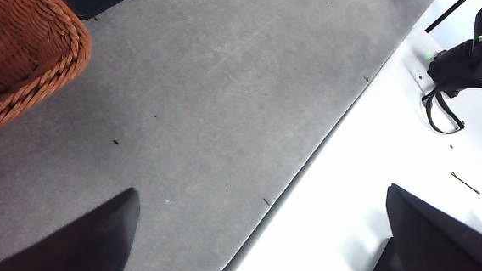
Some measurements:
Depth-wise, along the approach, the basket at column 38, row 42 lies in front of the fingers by 0.214 m.
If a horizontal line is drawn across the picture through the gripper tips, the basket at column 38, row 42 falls above it.
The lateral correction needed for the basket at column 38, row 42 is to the left.
